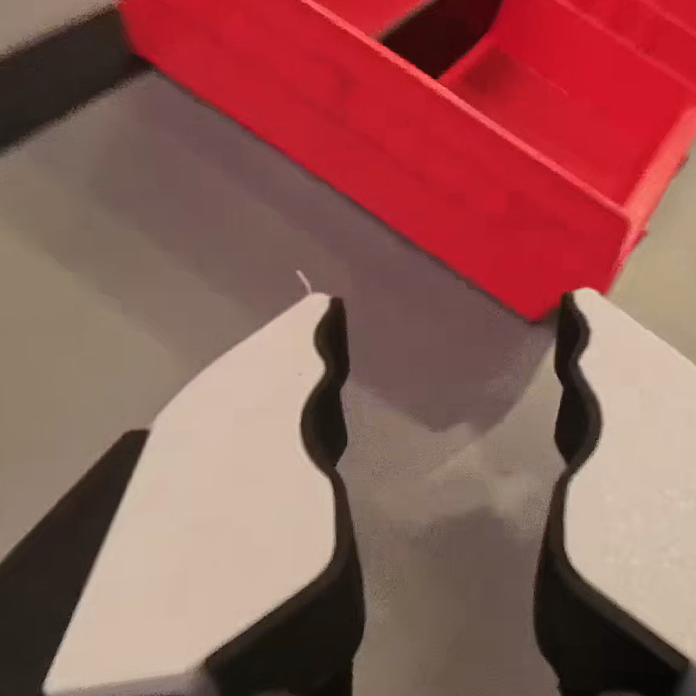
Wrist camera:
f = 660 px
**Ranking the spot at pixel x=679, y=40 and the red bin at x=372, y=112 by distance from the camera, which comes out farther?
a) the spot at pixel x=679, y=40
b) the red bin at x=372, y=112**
a) the spot at pixel x=679, y=40

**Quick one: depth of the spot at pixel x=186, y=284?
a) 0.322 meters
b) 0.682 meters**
a) 0.322 meters

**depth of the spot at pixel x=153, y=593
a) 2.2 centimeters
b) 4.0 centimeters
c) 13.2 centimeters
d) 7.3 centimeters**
d) 7.3 centimeters

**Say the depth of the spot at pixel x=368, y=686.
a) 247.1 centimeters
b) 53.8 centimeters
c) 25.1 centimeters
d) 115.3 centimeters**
c) 25.1 centimeters

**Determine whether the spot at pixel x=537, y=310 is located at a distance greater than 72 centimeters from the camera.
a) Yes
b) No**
b) No

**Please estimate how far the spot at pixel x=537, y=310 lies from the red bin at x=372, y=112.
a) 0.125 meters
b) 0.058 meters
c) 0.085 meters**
a) 0.125 meters

